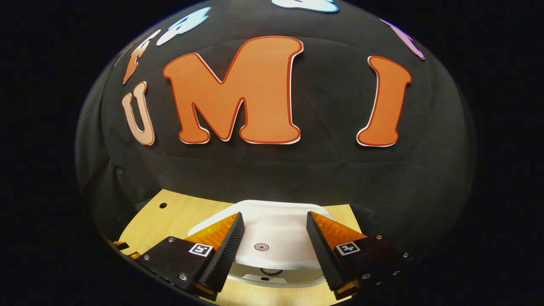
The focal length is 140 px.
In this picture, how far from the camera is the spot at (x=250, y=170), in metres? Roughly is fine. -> 0.42 m
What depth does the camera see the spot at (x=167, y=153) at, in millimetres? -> 407 mm
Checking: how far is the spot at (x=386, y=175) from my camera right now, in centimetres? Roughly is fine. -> 38 cm
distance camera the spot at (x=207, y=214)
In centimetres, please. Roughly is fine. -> 52 cm
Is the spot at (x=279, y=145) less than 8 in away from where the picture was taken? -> no
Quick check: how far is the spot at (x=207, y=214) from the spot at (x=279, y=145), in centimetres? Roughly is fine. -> 49 cm
